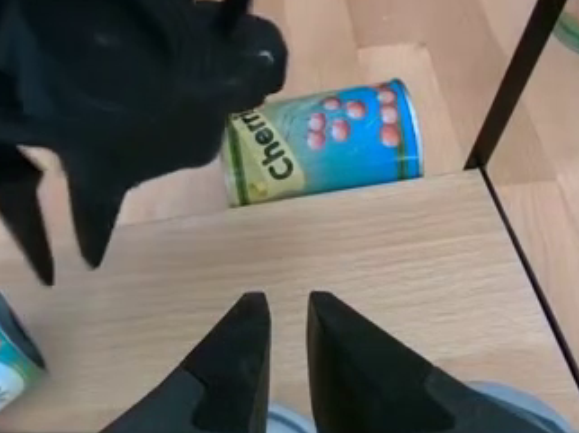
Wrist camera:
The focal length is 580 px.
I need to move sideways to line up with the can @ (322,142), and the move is 3 cm to the right.
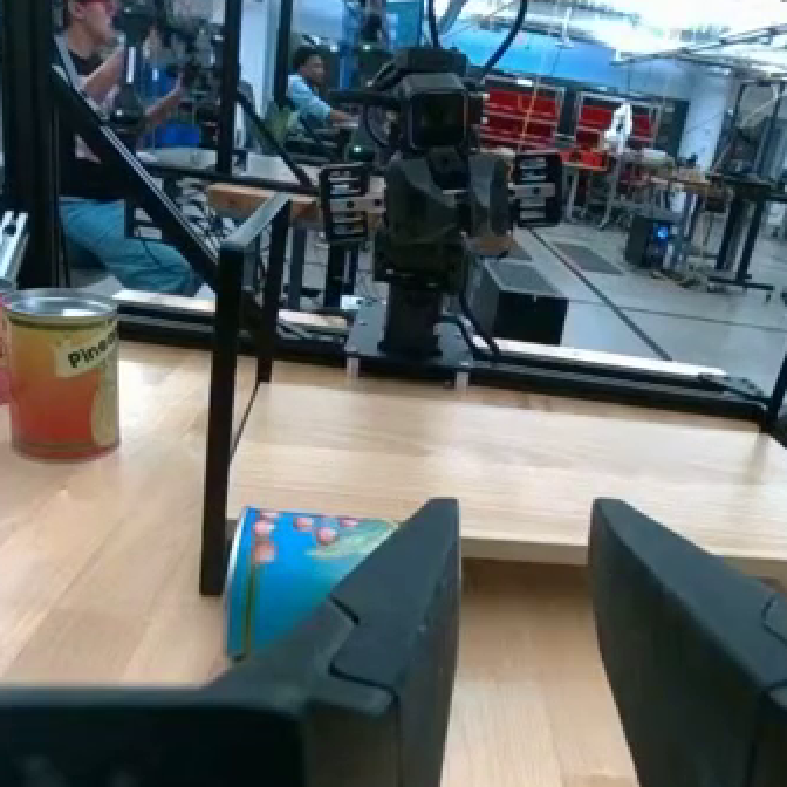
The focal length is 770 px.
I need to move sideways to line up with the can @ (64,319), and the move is 25 cm to the left.
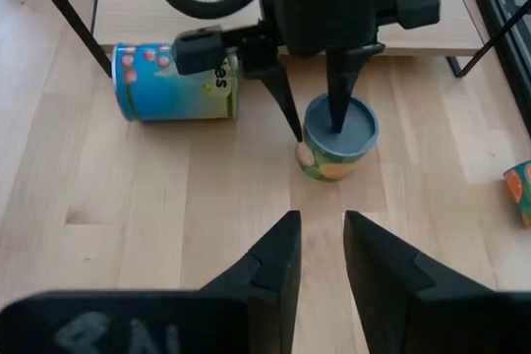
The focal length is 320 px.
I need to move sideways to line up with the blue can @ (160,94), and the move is 12 cm to the left.
